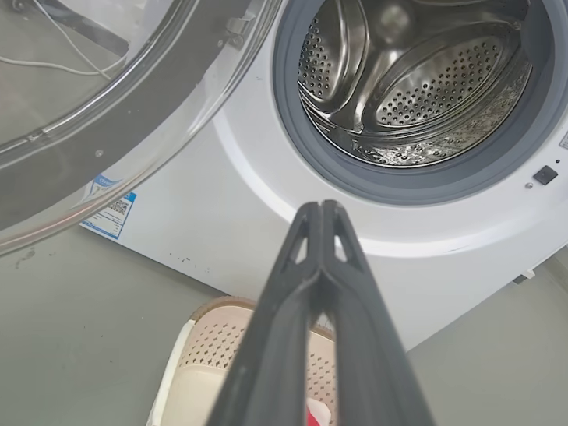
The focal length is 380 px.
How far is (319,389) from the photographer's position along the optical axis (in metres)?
0.557

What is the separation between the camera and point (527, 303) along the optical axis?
1.253m

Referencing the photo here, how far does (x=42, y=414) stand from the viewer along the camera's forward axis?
48.3 centimetres

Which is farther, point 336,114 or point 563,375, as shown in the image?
point 563,375

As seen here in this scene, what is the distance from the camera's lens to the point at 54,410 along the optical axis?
0.490 meters

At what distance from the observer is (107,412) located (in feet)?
1.683

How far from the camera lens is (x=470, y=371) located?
89.1 centimetres

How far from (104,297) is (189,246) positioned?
143mm

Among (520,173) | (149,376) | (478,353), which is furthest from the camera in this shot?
(478,353)

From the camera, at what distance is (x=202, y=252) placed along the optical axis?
2.033ft

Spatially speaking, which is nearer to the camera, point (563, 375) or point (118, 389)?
point (118, 389)

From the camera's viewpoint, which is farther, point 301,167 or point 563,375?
point 563,375

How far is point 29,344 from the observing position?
52.3 centimetres

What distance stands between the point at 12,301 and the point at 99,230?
0.468ft

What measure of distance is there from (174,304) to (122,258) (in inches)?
4.58

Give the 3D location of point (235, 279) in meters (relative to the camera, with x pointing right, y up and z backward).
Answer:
(-0.078, -0.109, -0.647)

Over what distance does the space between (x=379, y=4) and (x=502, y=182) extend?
0.445 m

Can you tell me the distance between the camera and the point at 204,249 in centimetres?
61.4

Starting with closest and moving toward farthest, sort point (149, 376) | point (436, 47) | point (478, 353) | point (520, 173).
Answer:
1. point (520, 173)
2. point (149, 376)
3. point (436, 47)
4. point (478, 353)

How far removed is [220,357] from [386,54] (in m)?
0.644

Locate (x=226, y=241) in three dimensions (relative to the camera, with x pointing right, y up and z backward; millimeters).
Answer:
(-86, -43, -595)

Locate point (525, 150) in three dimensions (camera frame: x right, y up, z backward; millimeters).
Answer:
(300, 77, -439)

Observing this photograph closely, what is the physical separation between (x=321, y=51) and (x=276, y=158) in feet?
1.221
